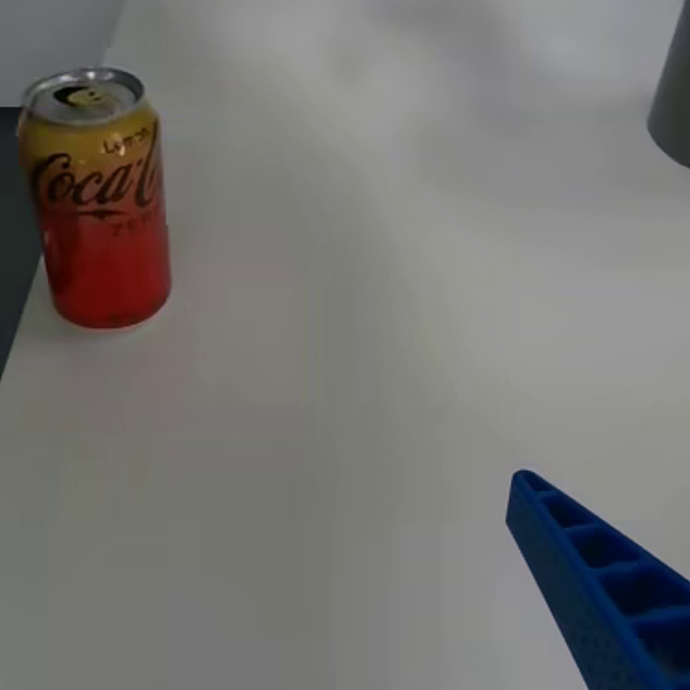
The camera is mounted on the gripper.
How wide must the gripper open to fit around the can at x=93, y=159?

Roughly 5.9 centimetres.

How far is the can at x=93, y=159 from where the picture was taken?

It's 30.7 centimetres away.

